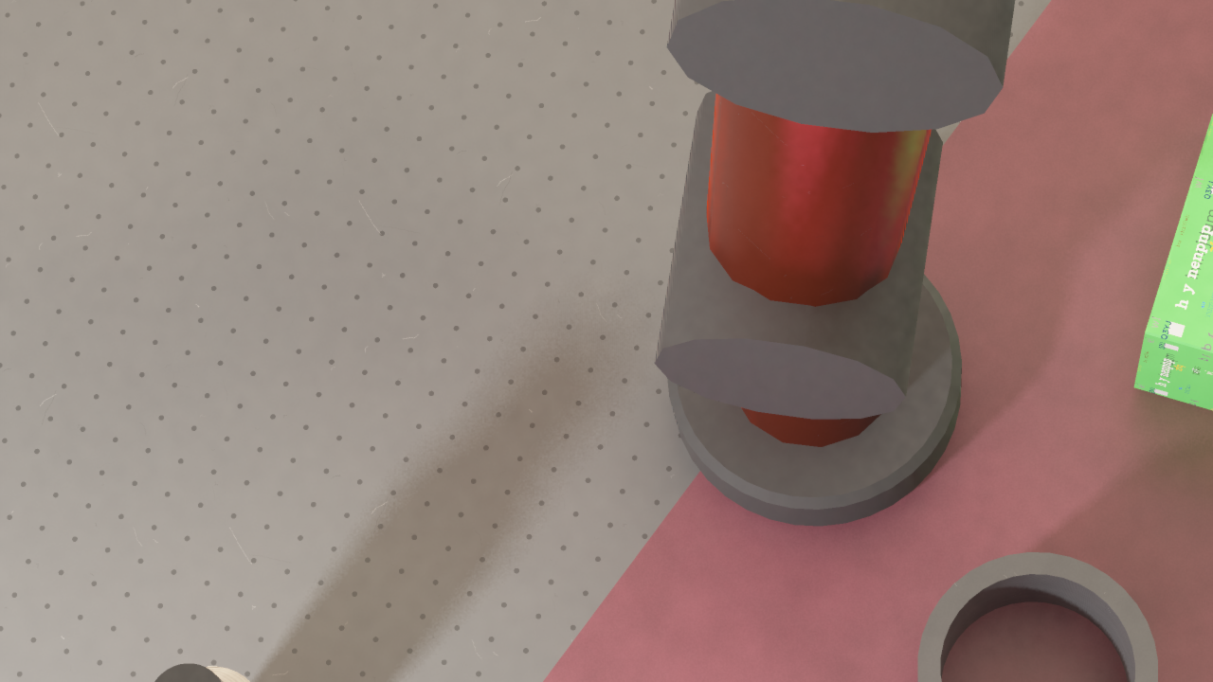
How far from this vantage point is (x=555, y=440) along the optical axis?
4.436ft

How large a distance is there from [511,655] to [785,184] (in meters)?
0.371

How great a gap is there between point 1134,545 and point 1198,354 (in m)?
0.093

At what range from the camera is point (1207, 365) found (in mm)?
1274

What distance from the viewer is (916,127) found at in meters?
0.909

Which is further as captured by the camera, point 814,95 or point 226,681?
point 226,681

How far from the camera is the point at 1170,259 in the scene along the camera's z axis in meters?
1.272

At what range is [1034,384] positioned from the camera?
133.9 cm

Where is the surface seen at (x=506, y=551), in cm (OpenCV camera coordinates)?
(-4.2, 8.8, 133.9)

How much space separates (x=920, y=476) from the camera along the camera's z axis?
51.88 inches

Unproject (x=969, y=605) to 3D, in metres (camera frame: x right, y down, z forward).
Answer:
(0.145, 0.106, 1.275)

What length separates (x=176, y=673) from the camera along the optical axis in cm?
120.3

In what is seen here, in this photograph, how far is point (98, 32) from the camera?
1.432m

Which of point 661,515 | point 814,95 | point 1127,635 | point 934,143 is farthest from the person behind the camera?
point 661,515

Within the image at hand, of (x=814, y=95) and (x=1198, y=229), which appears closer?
(x=814, y=95)

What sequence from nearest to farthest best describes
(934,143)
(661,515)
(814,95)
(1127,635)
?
1. (814,95)
2. (934,143)
3. (1127,635)
4. (661,515)

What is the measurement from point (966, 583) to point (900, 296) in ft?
0.541

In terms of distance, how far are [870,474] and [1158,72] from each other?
22.8 centimetres

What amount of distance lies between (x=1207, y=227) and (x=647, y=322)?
0.797ft

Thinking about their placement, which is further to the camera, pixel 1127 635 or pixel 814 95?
pixel 1127 635

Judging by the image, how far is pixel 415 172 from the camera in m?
1.396

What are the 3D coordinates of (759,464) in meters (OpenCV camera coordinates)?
(0.062, 0.050, 1.303)

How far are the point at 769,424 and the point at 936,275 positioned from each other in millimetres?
117
